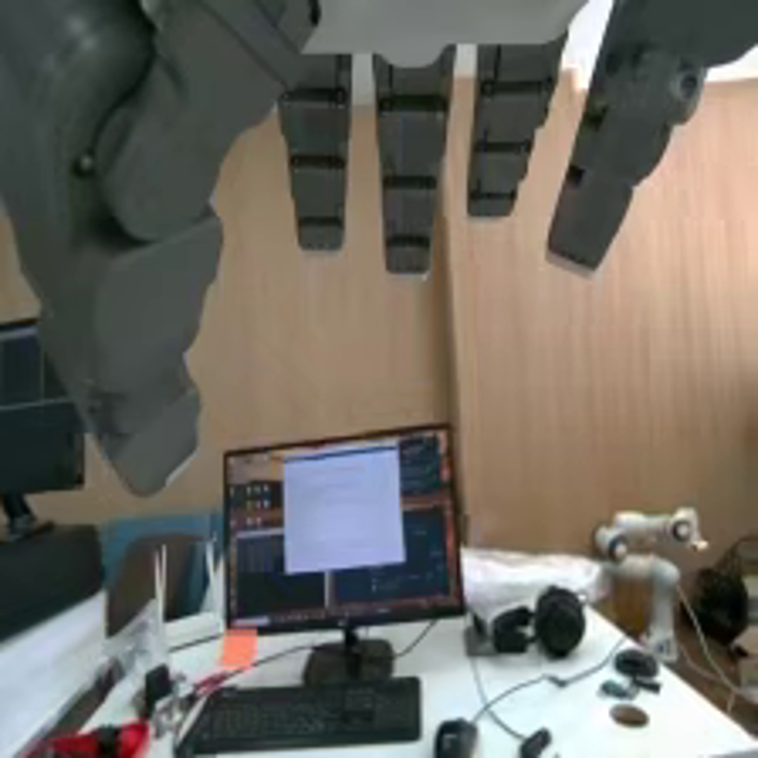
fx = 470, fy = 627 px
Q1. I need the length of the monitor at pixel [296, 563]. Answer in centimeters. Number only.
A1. 52.8

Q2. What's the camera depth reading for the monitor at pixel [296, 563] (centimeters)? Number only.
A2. 105.2

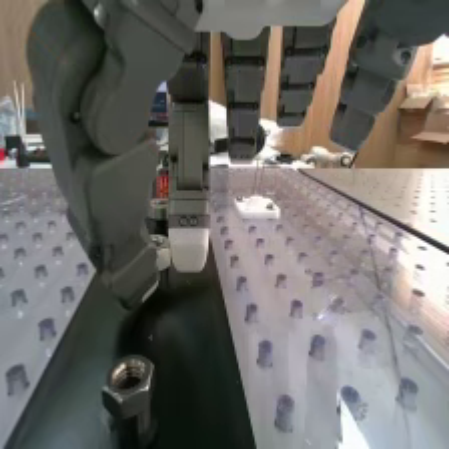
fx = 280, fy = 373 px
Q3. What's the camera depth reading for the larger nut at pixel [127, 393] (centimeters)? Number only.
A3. 7.0

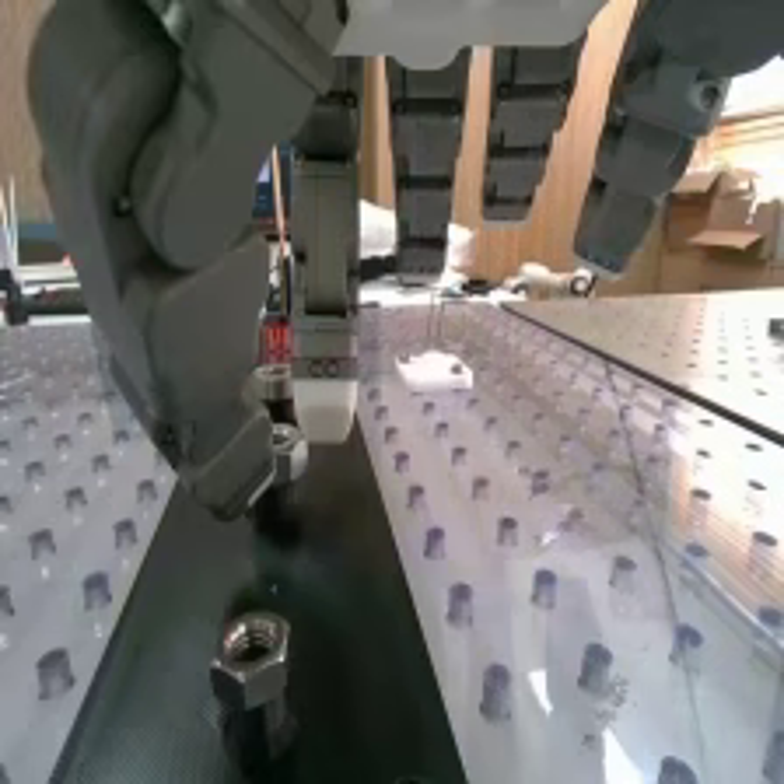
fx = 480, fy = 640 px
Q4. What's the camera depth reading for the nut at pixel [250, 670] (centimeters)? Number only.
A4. 7.8

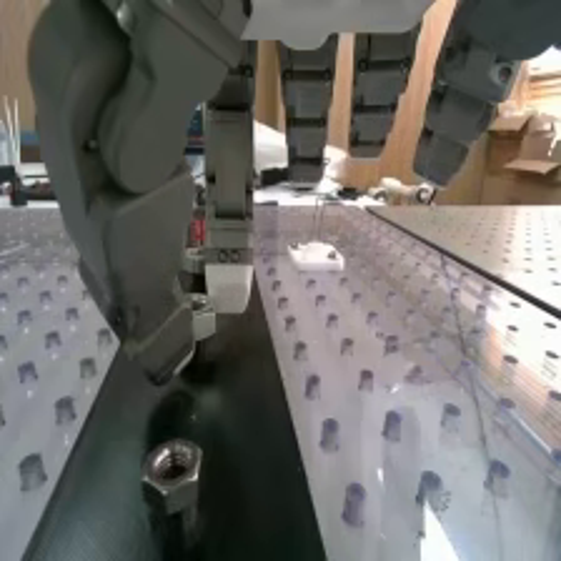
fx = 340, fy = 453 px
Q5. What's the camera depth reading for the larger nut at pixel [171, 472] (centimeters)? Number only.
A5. 8.3

